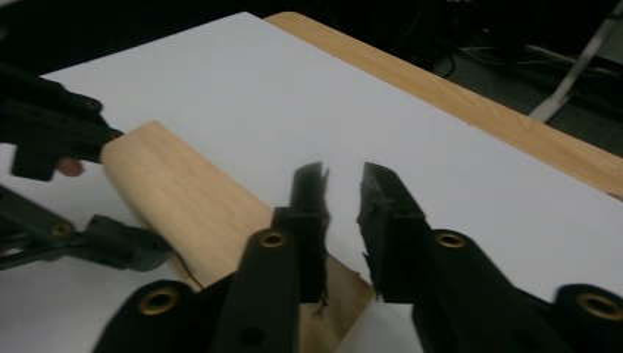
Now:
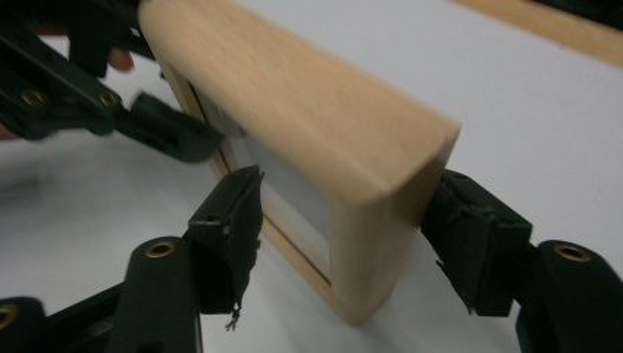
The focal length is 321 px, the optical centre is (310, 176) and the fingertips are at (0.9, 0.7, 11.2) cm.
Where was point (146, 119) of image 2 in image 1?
[102, 244]
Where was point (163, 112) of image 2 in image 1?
[119, 231]
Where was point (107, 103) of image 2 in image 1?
[60, 233]
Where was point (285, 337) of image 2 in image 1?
out of view
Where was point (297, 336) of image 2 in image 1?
out of view
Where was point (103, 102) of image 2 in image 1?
[56, 233]
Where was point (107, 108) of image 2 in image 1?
[60, 238]
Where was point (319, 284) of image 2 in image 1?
out of view
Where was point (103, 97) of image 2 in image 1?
[56, 230]
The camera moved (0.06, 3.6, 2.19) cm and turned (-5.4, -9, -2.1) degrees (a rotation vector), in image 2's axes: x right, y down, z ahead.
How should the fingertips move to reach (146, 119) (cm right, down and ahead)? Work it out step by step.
In image 1: (102, 244)
Lens distortion: small
With the camera's turn undone = (102, 244) rotated by (5.4, 9, 2.1) degrees = (168, 203)
Shift in y = 203 − 119 = 84 px
Pixels from centre = 203 − 176 = 27 px
Depth = (focal length × move down − pixels from centre × move ahead) ÷ shift = (321 × 3.6 − 27 × 2.19) ÷ 84 = (1155.6 − 59.13) ÷ 84 = 1096.47 ÷ 84 = 13.1 cm
Right of the camera = (x − centre x) × depth ÷ focal length = (146 − 310) × 13.1 ÷ 321 = -6.7 cm
Down from the camera = (y − centre y) × depth ÷ focal length = (119 − 176) × 13.1 ÷ 321 = -2.3 cm
From the fingertips = (right, down, depth) − fingertips = (-6.7, -2.3, 13.1) − (0.9, 0.7, 11.2) = (-7.6, -3.0, 1.9) cm
If I closed now, would that point be between the fingertips? no
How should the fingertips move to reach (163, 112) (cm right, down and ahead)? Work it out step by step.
In image 1: (119, 231)
Lens distortion: small
With the camera's turn undone = (119, 231) rotated by (5.4, 9, 2.1) degrees = (182, 192)
Shift in y = 192 − 112 = 80 px
Pixels from centre = 192 − 176 = 16 px
Depth = (focal length × move down − pixels from centre × move ahead) ÷ shift = (321 × 3.6 − 16 × 2.19) ÷ 80 = (1155.6 − 35.04) ÷ 80 = 1120.56 ÷ 80 = 14.0 cm
Right of the camera = (x − centre x) × depth ÷ focal length = (163 − 310) × 14.0 ÷ 321 = -6.4 cm
Down from the camera = (y − centre y) × depth ÷ focal length = (112 − 176) × 14.0 ÷ 321 = -2.8 cm
From the fingertips = (right, down, depth) − fingertips = (-6.4, -2.8, 14.0) − (0.9, 0.7, 11.2) = (-7.3, -3.5, 2.8) cm
If I closed now, would that point be between the fingertips? no
